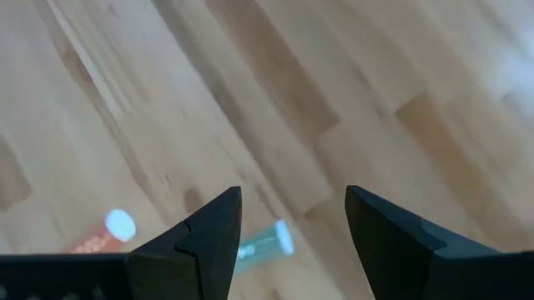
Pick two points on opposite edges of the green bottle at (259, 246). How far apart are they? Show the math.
Real size ≈ 2.5 cm
Edges: (255, 234), (265, 261)
Size in the image = sqrt((265 - 255)^2 + (261 - 234)^2) = 29 px
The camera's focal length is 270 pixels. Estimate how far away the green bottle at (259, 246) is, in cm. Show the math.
Distance = focal length * real size / size in the image = 270 * 2.5 / 29 = 23.3 cm
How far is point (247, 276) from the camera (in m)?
0.231
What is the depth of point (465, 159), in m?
0.246
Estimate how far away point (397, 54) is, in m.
0.261
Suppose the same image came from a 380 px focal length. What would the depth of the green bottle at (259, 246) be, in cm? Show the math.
Distance = focal length * real size / size in the image = 380 * 2.5 / 29 = 32.8 cm
